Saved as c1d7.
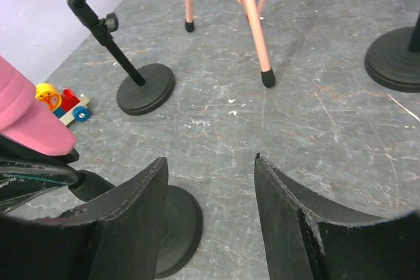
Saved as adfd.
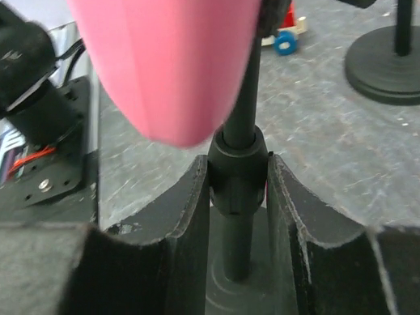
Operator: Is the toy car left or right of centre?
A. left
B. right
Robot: B
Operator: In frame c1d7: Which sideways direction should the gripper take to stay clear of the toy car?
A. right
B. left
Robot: A
